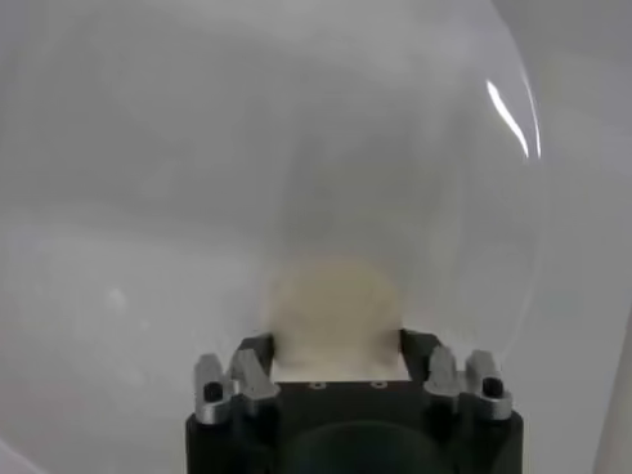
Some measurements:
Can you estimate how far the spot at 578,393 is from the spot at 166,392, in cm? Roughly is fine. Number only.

28

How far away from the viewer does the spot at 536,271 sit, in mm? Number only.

266

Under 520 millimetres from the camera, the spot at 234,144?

yes

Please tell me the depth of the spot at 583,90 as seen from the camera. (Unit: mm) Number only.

272

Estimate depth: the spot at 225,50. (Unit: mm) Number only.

207

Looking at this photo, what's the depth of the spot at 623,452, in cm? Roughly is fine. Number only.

31

